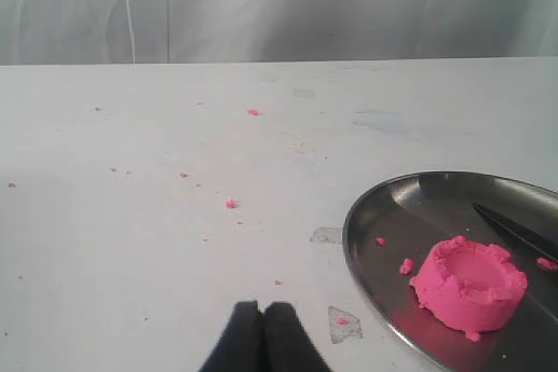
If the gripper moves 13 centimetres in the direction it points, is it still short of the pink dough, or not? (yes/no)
Yes.

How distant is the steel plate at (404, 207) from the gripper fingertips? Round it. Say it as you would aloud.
Thirty-six centimetres.

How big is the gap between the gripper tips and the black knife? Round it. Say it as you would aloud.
Thirty-nine centimetres.

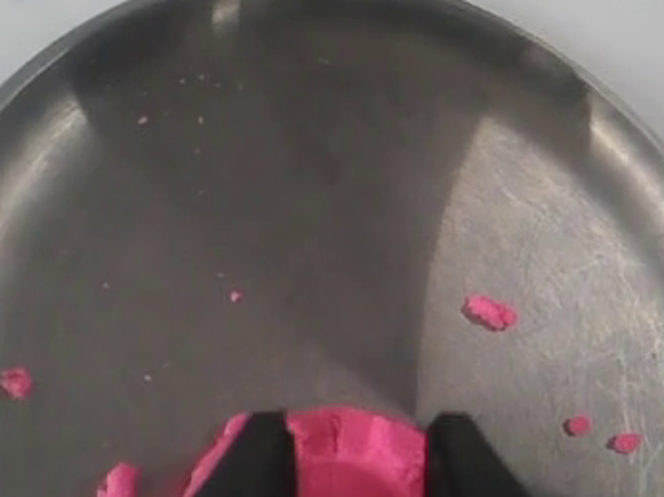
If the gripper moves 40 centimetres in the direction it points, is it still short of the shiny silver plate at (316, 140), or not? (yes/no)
No.

